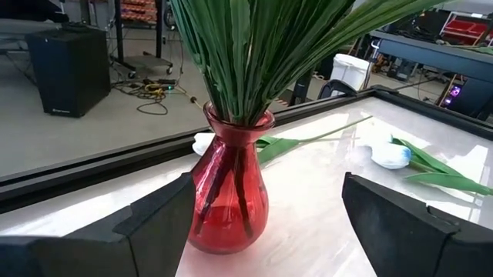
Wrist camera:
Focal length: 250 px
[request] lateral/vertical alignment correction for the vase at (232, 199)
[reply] 2.0 centimetres to the left, 3.2 centimetres down.
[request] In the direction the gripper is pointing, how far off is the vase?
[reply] 3.7 centimetres.
